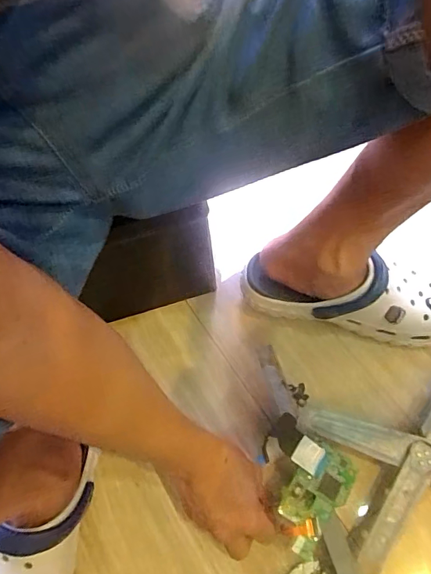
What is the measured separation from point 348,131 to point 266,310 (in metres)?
0.282

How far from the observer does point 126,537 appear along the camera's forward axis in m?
0.483

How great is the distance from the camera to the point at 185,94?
0.322 meters

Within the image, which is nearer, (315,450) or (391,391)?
(315,450)

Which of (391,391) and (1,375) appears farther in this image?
(391,391)

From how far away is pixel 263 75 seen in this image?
12.21 inches

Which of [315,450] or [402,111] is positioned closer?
[402,111]

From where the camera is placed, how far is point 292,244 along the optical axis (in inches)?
20.12

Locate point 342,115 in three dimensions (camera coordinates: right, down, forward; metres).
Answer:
(0.088, -0.119, 0.304)

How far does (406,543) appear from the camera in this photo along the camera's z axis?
452mm

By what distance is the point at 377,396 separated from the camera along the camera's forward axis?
535 mm

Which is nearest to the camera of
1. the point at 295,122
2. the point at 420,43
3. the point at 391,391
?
the point at 420,43

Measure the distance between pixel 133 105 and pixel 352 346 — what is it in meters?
0.402

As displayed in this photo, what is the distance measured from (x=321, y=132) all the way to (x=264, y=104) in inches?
1.80

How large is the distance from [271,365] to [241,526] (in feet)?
0.565

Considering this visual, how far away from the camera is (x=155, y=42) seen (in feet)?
1.006

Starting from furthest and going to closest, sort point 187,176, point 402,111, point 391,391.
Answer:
point 391,391 → point 187,176 → point 402,111

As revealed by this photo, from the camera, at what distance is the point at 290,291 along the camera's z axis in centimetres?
53.7

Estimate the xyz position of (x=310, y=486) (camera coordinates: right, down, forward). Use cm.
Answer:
(9.7, 20.3, 44.6)

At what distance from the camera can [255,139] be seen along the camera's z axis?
33.6cm

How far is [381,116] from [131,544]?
482mm

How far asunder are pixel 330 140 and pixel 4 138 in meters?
0.226

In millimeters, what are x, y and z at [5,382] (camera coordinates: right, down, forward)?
(-111, 51, 232)
